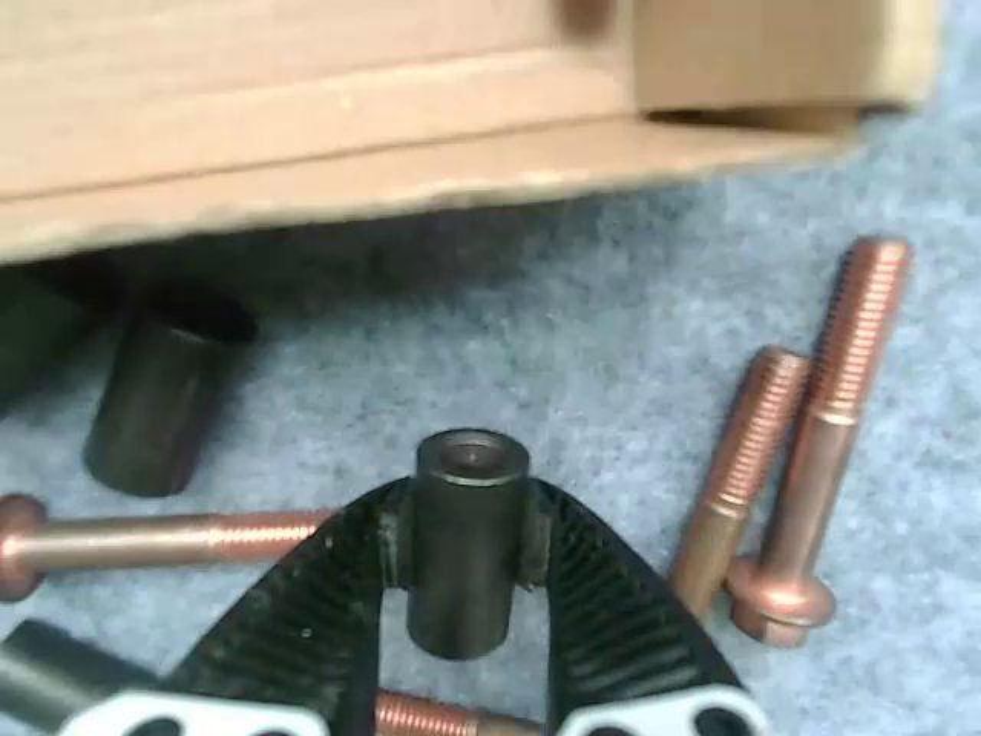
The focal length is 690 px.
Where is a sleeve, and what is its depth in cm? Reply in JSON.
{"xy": [465, 589], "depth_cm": 11.2}
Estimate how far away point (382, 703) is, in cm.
14.7
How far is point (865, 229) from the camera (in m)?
0.109
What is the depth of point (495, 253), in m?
0.112
